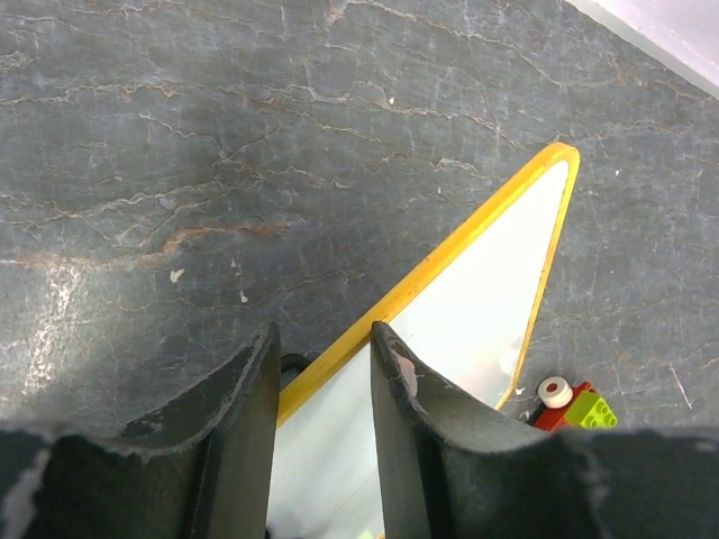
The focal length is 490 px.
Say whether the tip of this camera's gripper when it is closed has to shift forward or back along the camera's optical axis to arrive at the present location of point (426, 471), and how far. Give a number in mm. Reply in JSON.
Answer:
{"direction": "back", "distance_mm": 87}

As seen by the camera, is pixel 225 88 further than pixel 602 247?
No

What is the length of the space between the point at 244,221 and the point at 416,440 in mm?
280

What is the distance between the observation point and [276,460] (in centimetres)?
15.3

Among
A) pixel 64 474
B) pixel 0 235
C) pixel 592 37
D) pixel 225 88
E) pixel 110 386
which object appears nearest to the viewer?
pixel 64 474

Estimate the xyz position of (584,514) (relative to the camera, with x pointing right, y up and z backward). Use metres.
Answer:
(0.015, -0.016, -0.032)

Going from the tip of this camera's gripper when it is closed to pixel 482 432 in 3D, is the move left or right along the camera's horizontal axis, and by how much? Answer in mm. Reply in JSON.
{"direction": "right", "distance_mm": 28}

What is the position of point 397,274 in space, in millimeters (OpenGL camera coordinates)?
(29, -4, -384)

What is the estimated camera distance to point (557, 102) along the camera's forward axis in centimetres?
44.5

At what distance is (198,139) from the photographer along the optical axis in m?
0.313

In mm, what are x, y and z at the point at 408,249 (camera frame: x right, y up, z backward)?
(38, 15, -386)

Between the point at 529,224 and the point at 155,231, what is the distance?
227 mm

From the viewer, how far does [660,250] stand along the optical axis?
51.9 centimetres

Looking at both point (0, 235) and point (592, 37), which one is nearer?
point (0, 235)

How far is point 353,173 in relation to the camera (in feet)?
1.189

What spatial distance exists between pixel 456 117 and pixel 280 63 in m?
0.150

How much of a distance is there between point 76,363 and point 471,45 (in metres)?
0.376

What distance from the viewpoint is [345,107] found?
356 millimetres

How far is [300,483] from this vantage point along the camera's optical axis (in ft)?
0.583

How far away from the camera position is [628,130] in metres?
0.486

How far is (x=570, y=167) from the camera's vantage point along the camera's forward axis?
192 mm

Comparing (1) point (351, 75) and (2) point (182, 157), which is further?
(1) point (351, 75)

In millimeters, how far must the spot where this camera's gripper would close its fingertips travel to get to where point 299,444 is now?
40

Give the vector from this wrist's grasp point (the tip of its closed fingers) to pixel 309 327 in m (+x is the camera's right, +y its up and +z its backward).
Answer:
(-0.026, -0.023, -0.206)

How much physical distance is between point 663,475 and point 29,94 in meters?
0.339

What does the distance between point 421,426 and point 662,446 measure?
4.1 cm

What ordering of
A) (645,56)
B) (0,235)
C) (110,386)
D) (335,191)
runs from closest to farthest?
(0,235), (110,386), (335,191), (645,56)
